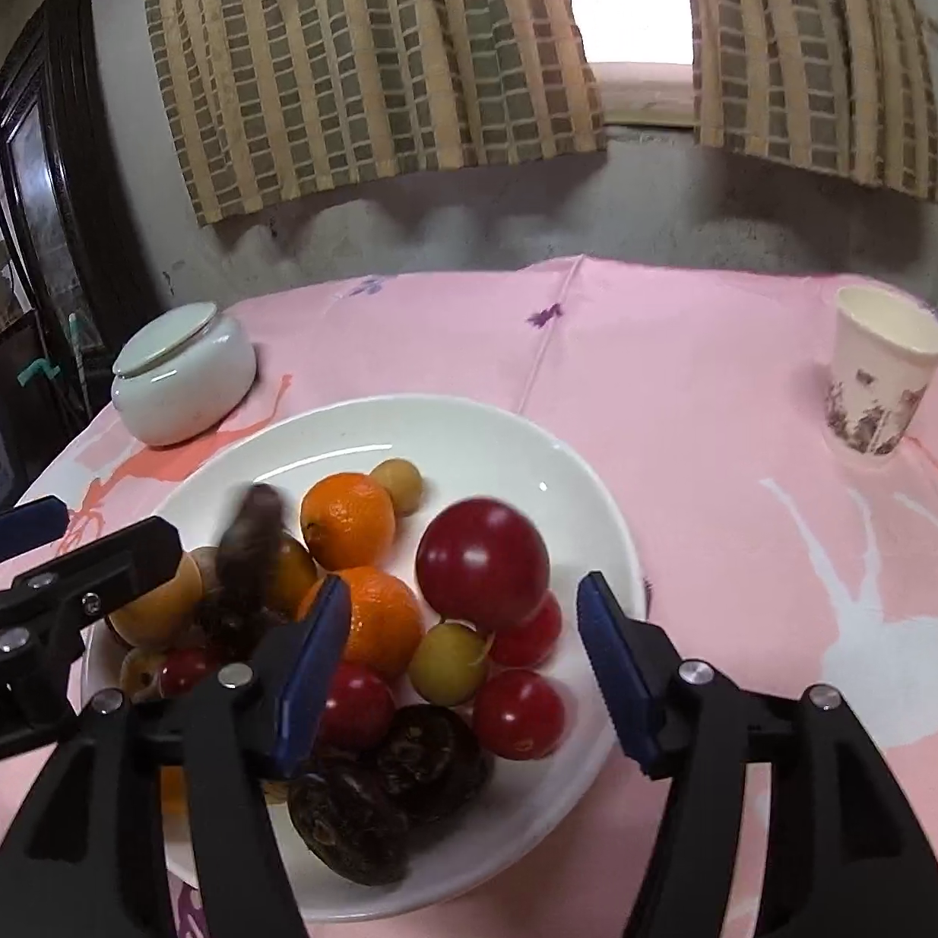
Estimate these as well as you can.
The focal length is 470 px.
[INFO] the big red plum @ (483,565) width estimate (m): 0.04
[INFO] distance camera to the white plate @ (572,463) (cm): 20
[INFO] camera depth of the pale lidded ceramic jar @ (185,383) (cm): 31
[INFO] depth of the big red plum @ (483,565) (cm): 13
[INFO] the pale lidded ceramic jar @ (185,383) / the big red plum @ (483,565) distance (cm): 30
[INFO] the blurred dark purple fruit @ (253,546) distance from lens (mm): 142
